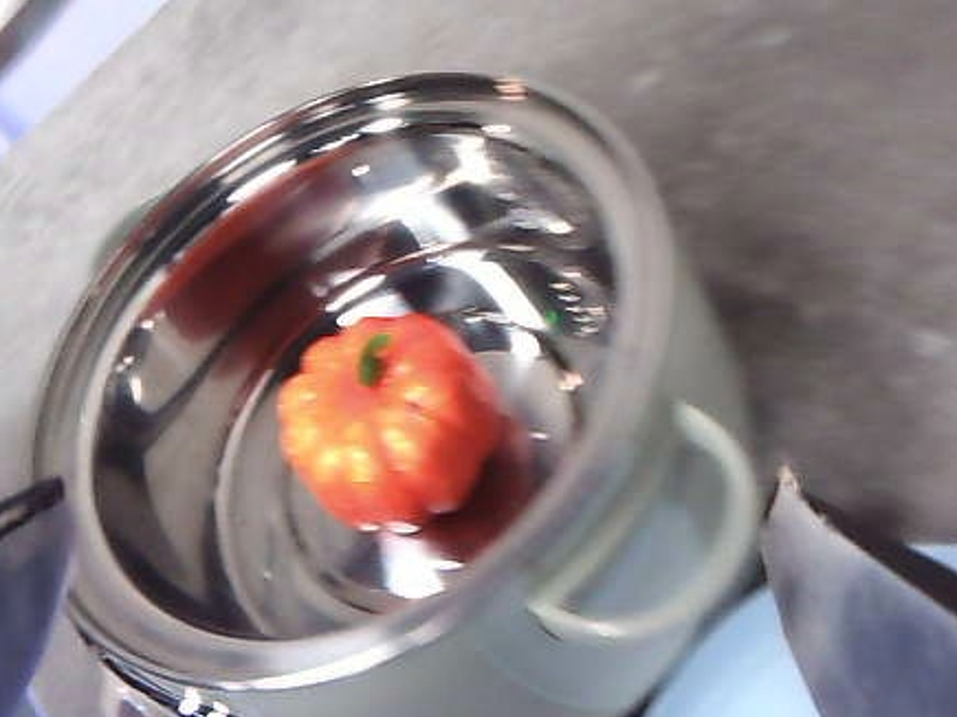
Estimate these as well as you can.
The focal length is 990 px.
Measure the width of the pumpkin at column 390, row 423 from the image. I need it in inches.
3.0 inches
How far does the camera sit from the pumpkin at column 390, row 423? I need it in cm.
34.5 centimetres
